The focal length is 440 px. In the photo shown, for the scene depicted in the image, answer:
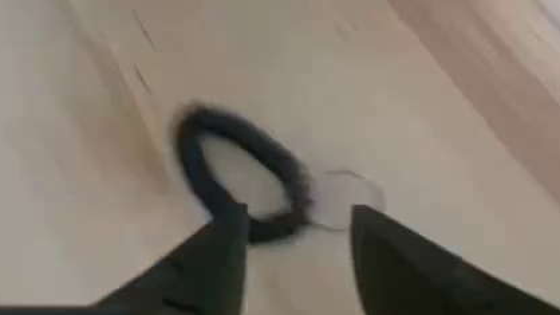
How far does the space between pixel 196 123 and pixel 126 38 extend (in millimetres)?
50

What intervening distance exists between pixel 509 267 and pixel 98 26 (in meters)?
0.181

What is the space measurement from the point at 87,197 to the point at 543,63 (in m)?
0.181

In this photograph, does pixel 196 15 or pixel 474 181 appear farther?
pixel 196 15

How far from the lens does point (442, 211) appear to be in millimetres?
154

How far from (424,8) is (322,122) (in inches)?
2.57

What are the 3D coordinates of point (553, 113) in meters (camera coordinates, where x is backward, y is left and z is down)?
(-0.163, -0.102, -0.017)

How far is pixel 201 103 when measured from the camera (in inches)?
6.57

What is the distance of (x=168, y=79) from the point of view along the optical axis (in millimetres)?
170

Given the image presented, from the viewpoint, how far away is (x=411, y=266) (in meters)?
0.073

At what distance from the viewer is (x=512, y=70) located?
169 millimetres

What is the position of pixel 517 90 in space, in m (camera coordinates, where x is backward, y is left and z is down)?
(-0.166, -0.090, -0.025)

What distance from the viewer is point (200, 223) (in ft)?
0.507

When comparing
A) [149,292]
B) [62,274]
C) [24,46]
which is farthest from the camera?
[24,46]

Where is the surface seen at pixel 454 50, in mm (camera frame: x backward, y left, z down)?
(-171, -69, -42)

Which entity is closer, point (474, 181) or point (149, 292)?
point (149, 292)

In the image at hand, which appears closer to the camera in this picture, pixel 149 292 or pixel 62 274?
pixel 149 292

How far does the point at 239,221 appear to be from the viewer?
0.093 metres

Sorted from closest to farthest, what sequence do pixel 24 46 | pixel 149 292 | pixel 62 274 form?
pixel 149 292 → pixel 62 274 → pixel 24 46

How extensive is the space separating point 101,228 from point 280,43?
0.322 ft

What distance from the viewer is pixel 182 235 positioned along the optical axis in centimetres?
15.3

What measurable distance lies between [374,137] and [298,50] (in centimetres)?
4.6

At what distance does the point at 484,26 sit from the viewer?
17.4cm
